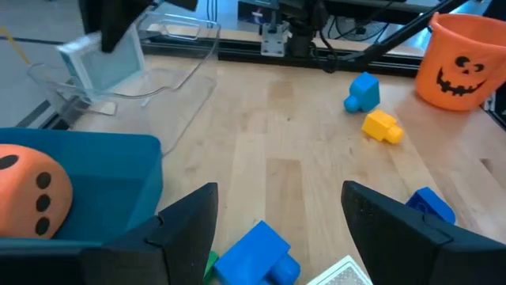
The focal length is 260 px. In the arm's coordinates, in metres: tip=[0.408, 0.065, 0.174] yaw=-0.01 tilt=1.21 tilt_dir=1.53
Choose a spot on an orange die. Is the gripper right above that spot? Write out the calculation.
Orange die: at (35, 187)
Where the gripper would land: below the image
Offset right in the image ≈ -0.204 m
Offset up in the image ≈ 0.080 m
Image right, in the arm's axes = (cos(yaw), sin(yaw)) = (cos(-0.01), sin(-0.01)) = (1.000, -0.010)
Image up, in the arm's axes = (-sin(yaw), cos(yaw)) = (0.010, 1.000)
Move = offset right × image right + offset up × image up = -0.204 × (1.000, -0.010) + 0.080 × (0.010, 1.000) = (-0.203, 0.082) m
Target = tip + move = (0.408, 0.065) + (-0.203, 0.082) = (0.205, 0.147) m
Length of the move = √((-0.203)² + 0.082²) = 0.219 m
Lined up (within 0.02 m)? 0.219 ≥ 0.02, so no
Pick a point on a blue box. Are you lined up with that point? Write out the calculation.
Blue box: at (109, 161)
Where the gripper would land: below the image
Offset right in the image ≈ -0.176 m
Offset up in the image ≈ 0.148 m
Image right, in the arm's axes = (cos(yaw), sin(yaw)) = (cos(-0.01), sin(-0.01)) = (1.000, -0.010)
Image up, in the arm's axes = (-sin(yaw), cos(yaw)) = (0.010, 1.000)
Move = offset right × image right + offset up × image up = -0.176 × (1.000, -0.010) + 0.148 × (0.010, 1.000) = (-0.175, 0.150) m
Target = tip + move = (0.408, 0.065) + (-0.175, 0.150) = (0.233, 0.215) m
Length of the move = √((-0.175)² + 0.150²) = 0.230 m
Lined up (within 0.02 m)? 0.230 ≥ 0.02, so no
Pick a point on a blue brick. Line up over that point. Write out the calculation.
Blue brick: at (362, 100)
Where the gripper would land: below the image
Offset right in the image ≈ 0.178 m
Offset up in the image ≈ 0.304 m
Image right, in the arm's axes = (cos(yaw), sin(yaw)) = (cos(-0.01), sin(-0.01)) = (1.000, -0.010)
Image up, in the arm's axes = (-sin(yaw), cos(yaw)) = (0.010, 1.000)
Move = offset right × image right + offset up × image up = 0.178 × (1.000, -0.010) + 0.304 × (0.010, 1.000) = (0.181, 0.302) m
Target = tip + move = (0.408, 0.065) + (0.181, 0.302) = (0.589, 0.367) m
Length of the move = √(0.181² + 0.302²) = 0.352 m
Lined up to begin with (within 0.02 m)? 0.352 ≥ 0.02, so no
